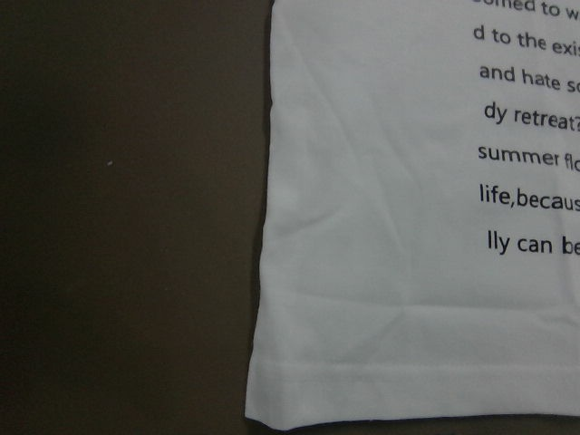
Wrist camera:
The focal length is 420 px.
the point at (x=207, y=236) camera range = 18.7 centimeters.
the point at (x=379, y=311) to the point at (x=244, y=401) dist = 7.2 centimeters.
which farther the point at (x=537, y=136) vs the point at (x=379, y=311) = The point at (x=537, y=136).
